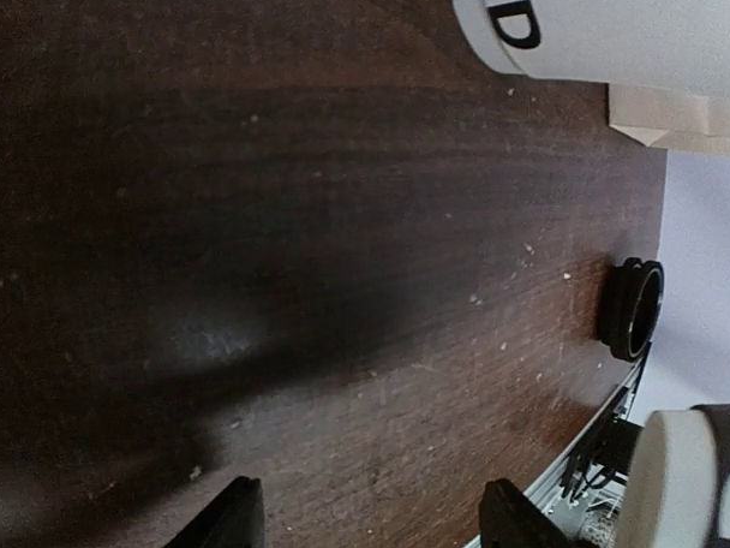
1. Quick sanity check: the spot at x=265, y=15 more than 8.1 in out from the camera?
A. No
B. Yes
A
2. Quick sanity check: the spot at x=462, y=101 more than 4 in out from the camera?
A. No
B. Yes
B
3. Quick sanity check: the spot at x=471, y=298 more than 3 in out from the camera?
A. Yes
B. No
A
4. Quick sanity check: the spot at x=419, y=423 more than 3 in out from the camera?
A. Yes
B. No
A
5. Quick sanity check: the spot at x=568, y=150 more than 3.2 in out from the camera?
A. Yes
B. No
A
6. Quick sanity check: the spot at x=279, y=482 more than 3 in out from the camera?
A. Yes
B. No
A
